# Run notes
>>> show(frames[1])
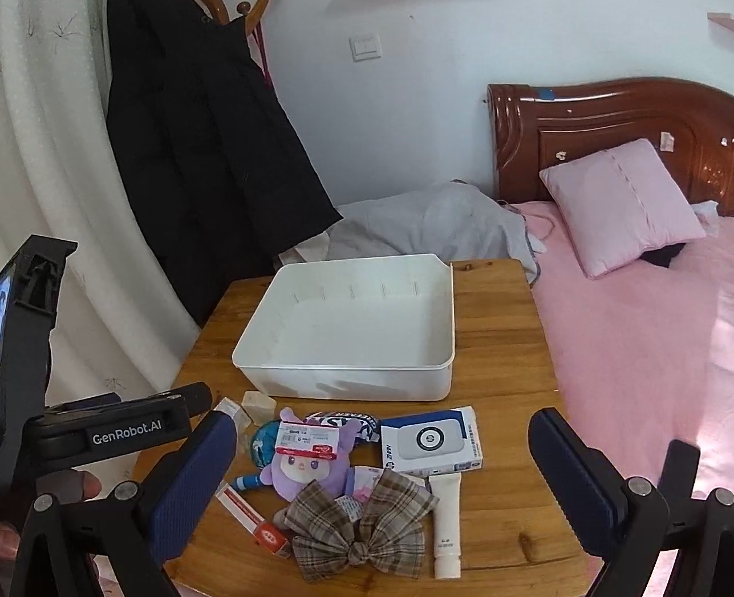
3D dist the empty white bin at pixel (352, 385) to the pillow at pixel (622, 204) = 77.9 cm.
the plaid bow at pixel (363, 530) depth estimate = 30.7 cm.
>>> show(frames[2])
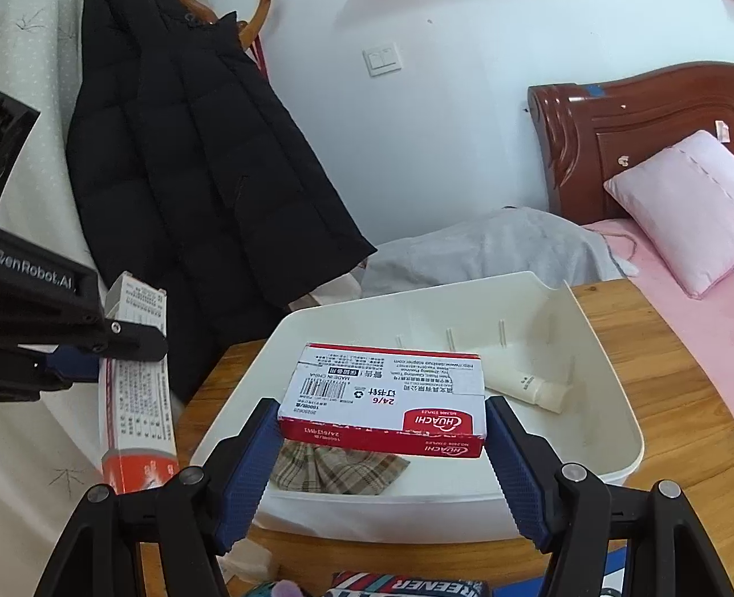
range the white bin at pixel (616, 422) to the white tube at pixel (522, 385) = 11.7 cm.
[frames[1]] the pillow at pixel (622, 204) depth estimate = 69.0 cm.
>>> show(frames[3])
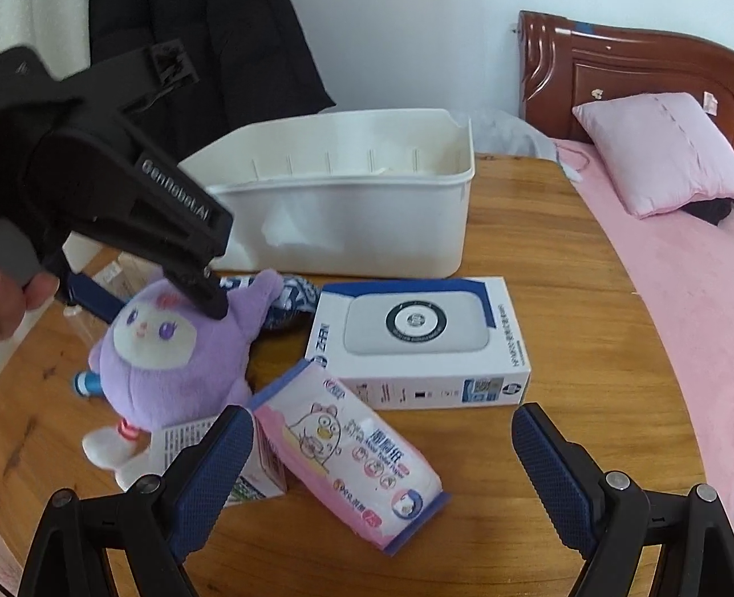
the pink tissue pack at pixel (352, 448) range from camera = 13.5 cm.
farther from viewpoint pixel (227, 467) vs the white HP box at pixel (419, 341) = The white HP box at pixel (419, 341).
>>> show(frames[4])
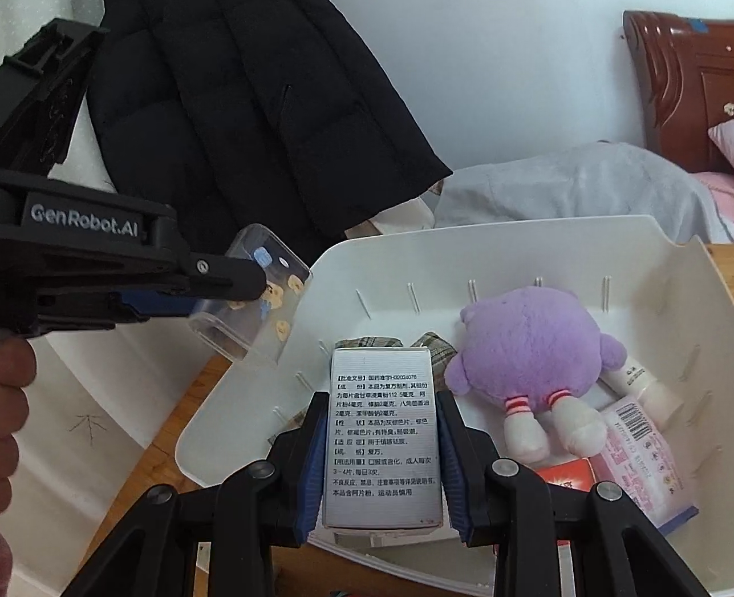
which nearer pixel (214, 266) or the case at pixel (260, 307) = Pixel (214, 266).
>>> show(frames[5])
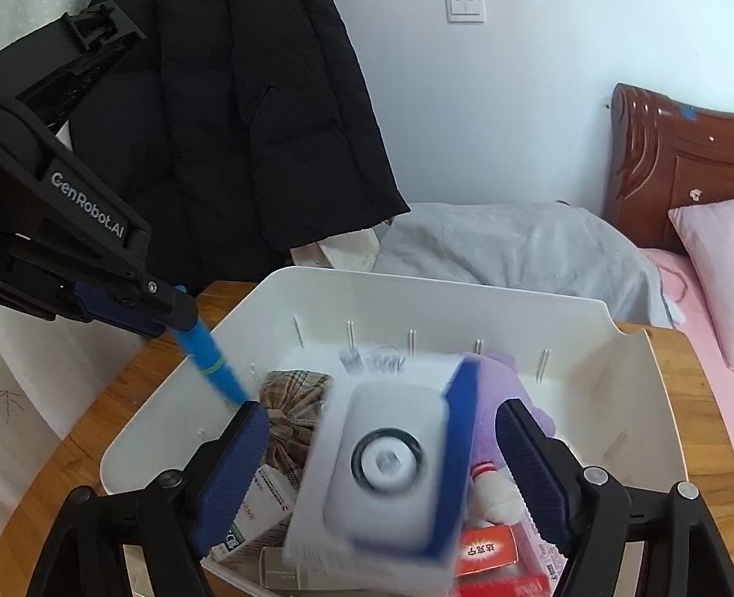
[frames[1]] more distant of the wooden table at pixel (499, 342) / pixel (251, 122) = Pixel (251, 122).
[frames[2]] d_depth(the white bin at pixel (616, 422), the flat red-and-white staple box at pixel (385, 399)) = 6.1 cm.
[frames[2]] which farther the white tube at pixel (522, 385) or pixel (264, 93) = Pixel (264, 93).
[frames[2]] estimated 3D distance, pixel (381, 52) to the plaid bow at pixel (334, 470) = 92.8 cm.
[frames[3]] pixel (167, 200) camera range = 8.5 cm.
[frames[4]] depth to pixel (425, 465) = 8.9 cm.
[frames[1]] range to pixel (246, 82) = 60.2 cm.
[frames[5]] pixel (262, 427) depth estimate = 9.6 cm.
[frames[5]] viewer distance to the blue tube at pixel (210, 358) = 21.3 cm.
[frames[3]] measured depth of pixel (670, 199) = 48.5 cm.
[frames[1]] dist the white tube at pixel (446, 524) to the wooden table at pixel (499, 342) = 29.6 cm.
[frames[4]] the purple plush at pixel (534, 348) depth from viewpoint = 17.7 cm.
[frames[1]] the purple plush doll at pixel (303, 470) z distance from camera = 35.3 cm.
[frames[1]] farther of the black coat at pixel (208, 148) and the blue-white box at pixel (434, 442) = The black coat.
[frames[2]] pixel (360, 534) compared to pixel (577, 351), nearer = Pixel (360, 534).
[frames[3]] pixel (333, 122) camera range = 41.0 cm.
